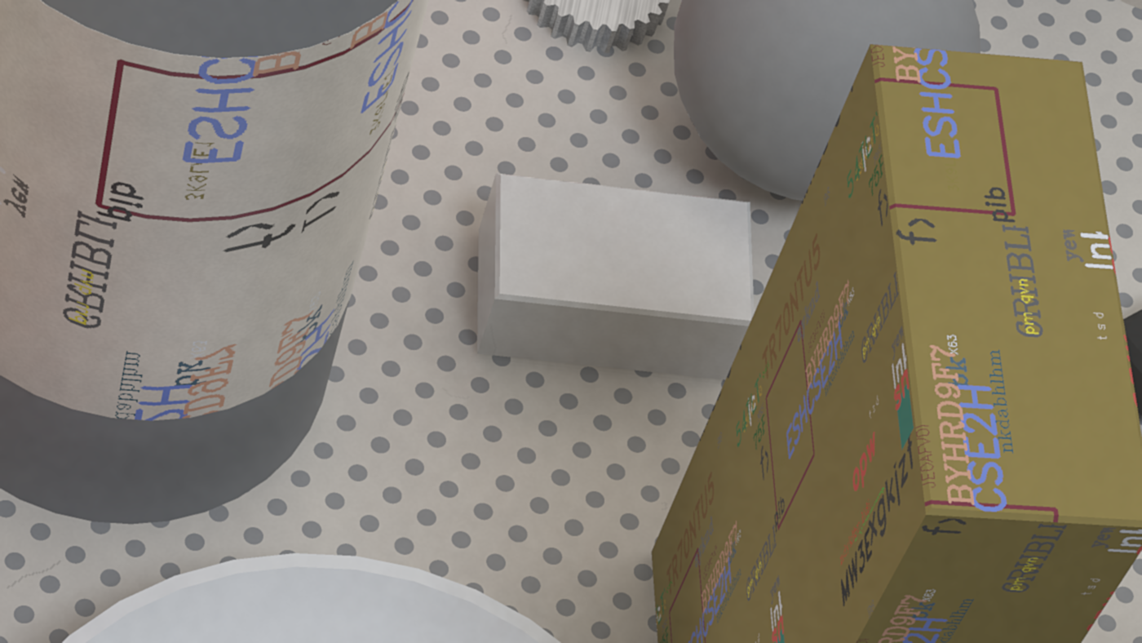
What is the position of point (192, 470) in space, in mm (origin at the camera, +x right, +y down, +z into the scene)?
(-75, 29, 718)

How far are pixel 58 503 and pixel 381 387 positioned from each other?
0.075m

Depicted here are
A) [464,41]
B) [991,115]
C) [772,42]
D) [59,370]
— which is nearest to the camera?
[991,115]

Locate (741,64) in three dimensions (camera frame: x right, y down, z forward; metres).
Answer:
(0.036, -0.054, 0.764)

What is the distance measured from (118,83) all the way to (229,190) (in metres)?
0.035

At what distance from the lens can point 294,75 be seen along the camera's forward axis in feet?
2.014

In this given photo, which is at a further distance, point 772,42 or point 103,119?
point 772,42

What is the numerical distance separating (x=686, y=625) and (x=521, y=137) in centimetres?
13.8

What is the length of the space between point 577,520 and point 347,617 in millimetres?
65

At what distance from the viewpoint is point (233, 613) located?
27.59 inches

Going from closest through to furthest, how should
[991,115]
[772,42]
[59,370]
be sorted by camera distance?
[991,115], [59,370], [772,42]

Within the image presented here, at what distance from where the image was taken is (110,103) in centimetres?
61.6

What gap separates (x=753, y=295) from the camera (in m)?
0.764

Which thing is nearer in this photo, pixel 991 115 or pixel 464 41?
pixel 991 115

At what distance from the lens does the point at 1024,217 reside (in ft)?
1.949

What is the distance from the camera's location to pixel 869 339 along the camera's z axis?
597 millimetres

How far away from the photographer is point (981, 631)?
59.2cm

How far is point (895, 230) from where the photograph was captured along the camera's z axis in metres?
0.588

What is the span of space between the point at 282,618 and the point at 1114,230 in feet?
0.747

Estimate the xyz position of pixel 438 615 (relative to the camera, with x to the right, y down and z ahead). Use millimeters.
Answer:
(-26, 57, 707)

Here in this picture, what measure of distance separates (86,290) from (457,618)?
0.102m

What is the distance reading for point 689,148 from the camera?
811mm

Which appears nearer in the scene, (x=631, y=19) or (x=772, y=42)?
(x=772, y=42)
